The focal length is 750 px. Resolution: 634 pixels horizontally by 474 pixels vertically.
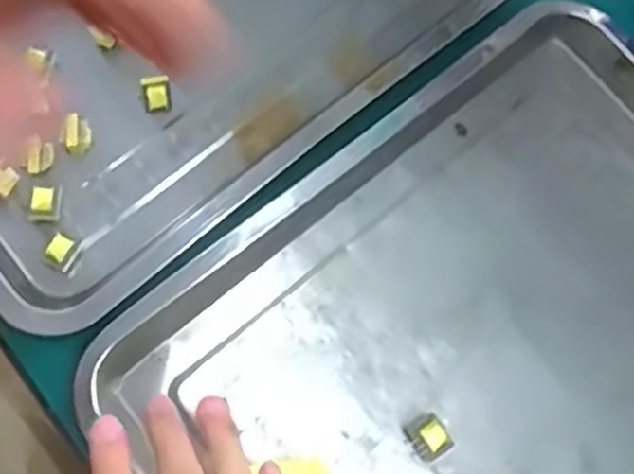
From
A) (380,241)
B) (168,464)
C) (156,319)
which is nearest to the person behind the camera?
(168,464)

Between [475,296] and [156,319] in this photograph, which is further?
[475,296]

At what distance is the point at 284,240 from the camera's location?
0.418 meters

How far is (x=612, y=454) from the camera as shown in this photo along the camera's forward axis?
0.425 metres

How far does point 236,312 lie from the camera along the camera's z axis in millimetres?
411

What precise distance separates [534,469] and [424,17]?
0.265 m

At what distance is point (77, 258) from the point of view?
1.334ft

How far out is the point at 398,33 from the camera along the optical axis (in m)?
0.450

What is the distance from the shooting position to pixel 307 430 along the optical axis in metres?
0.404

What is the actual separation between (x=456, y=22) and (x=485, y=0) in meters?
0.024

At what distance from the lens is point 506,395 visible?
1.405ft

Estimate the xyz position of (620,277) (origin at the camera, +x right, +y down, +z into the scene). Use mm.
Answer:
(173, 22, 451)

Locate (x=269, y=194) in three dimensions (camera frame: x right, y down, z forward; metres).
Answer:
(-0.027, -0.024, 0.406)

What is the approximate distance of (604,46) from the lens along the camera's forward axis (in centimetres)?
46.1

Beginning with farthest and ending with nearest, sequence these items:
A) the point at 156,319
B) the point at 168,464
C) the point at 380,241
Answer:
the point at 380,241 → the point at 156,319 → the point at 168,464

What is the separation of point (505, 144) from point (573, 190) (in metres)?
0.048

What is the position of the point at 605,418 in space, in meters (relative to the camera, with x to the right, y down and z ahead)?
(0.156, 0.098, 0.432)

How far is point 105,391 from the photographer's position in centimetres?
38.2

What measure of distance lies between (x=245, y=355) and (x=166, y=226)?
83 millimetres

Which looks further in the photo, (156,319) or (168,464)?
(156,319)

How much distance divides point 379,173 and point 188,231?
11.8 centimetres

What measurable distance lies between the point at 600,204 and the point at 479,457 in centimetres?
16.4
